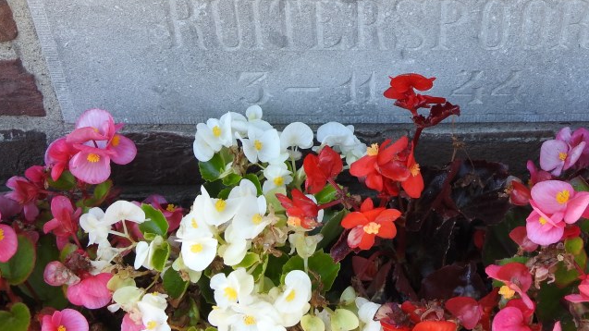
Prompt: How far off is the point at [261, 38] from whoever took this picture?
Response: about 54.7 centimetres

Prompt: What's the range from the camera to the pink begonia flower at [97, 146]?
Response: about 50.4 centimetres

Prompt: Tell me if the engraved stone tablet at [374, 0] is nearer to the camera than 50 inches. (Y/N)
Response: Y

